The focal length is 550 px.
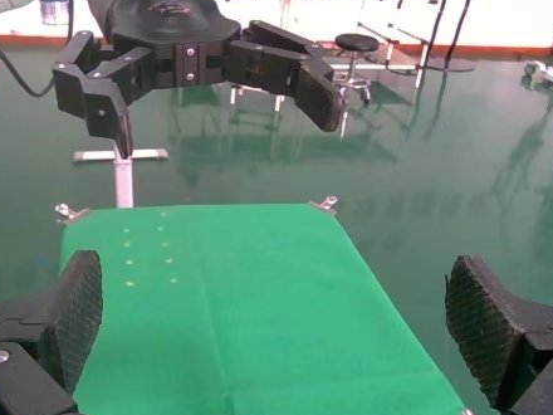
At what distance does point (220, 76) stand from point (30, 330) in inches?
10.49

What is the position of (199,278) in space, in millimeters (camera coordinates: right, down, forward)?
(-149, 137, 1041)

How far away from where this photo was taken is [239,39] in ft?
1.14

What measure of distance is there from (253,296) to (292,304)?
0.07 meters

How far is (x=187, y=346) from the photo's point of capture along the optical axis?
0.89 meters

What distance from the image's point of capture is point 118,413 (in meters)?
0.76

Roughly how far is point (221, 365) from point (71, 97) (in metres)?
0.65

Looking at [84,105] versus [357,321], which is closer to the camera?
[84,105]

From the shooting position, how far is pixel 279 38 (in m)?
0.34

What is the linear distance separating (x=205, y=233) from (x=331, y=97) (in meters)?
0.90

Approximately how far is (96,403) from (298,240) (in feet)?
1.78

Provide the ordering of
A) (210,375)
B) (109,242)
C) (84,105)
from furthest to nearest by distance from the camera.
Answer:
(109,242) > (210,375) > (84,105)

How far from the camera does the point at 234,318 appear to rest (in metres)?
0.95

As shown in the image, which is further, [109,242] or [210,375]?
[109,242]

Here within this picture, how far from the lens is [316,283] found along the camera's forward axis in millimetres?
1044

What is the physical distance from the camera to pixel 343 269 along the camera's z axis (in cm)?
108.8

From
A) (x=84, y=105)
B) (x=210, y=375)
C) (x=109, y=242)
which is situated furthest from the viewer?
(x=109, y=242)

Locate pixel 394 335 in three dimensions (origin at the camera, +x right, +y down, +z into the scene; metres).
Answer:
(0.198, 0.217, 0.934)

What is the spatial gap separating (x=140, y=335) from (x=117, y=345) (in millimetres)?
42

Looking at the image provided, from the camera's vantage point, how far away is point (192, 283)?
102.5 cm

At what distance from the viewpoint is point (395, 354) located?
895mm

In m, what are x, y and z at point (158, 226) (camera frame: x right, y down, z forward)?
(-0.259, 0.043, 1.190)

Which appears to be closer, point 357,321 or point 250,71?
point 250,71
